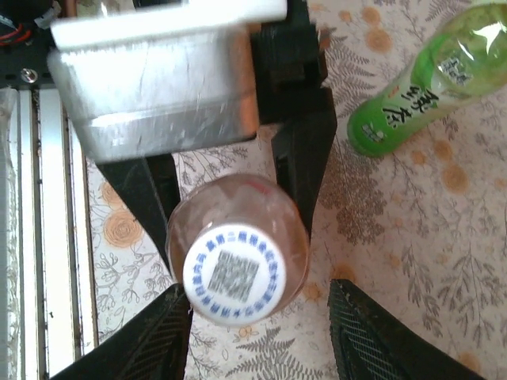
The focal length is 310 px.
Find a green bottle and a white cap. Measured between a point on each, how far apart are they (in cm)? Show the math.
Green bottle: pixel (460, 66), depth: about 22.0 cm
White cap: pixel (234, 273), depth: about 8.5 cm
Gap in the image plane: about 19.1 cm
Depth gap = 22.0 - 8.5 = 13.5 cm
Total distance = sqrt(gap in the image plane^2 + depth gap^2) = sqrt(19.1^2 + 13.5^2) = 23.4 cm
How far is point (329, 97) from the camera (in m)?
0.128
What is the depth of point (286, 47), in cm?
7.0
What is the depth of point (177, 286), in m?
0.086
